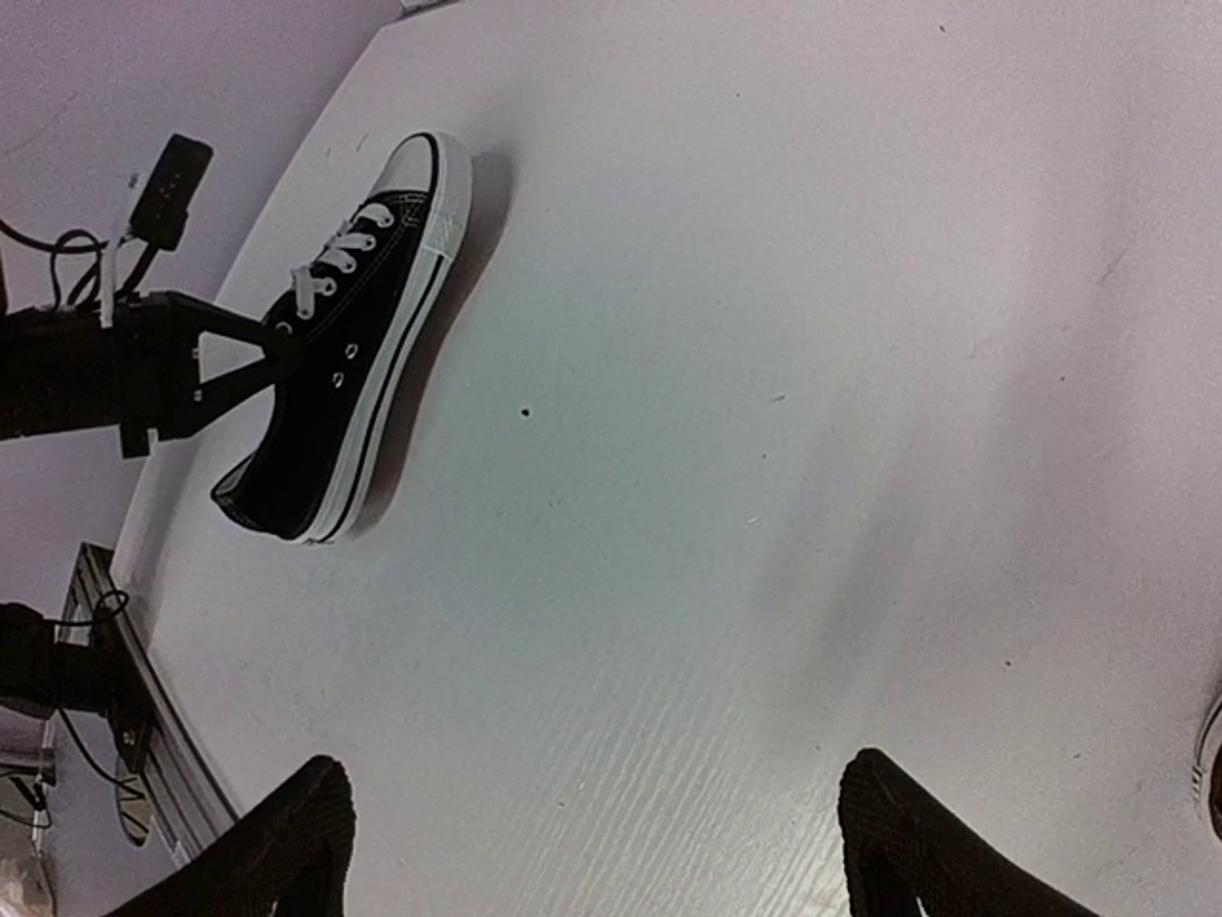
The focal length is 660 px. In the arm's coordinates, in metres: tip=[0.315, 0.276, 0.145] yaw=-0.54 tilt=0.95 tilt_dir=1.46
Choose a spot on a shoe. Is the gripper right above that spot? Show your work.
Shoe: pixel (358, 304)
Going straight down, the gripper lands at: (811, 734)
Offset right in the image ≈ -0.196 m
Offset up in the image ≈ 0.209 m
Image right, in the arm's axes = (cos(yaw), sin(yaw)) = (cos(-0.54), sin(-0.54)) = (0.858, -0.514)
Image up, in the arm's axes = (-sin(yaw), cos(yaw)) = (0.514, 0.858)
Move = offset right * image right + offset up * image up = -0.196 * (0.858, -0.514) + 0.209 * (0.514, 0.858) = (-0.061, 0.280) m
New position = tip + move = (0.315, 0.276) + (-0.061, 0.280) = (0.254, 0.556) m
Length of the move = sqrt((-0.061)^2 + 0.280^2) = 0.287 m
Lined up (within 0.02 m)? 0.287 >= 0.02, so no
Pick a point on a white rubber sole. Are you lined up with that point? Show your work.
White rubber sole: pixel (346, 495)
Going straight down, the gripper lands at: (811, 734)
Offset right in the image ≈ -0.228 m
Offset up in the image ≈ 0.119 m
Image right, in the arm's axes = (cos(yaw), sin(yaw)) = (cos(-0.54), sin(-0.54)) = (0.858, -0.514)
Image up, in the arm's axes = (-sin(yaw), cos(yaw)) = (0.514, 0.858)
Move = offset right * image right + offset up * image up = -0.228 * (0.858, -0.514) + 0.119 * (0.514, 0.858) = (-0.134, 0.219) m
New position = tip + move = (0.315, 0.276) + (-0.134, 0.219) = (0.181, 0.495) m
Length of the move = sqrt((-0.134)^2 + 0.219^2) = 0.257 m
Lined up (within 0.02 m)? 0.257 >= 0.02, so no
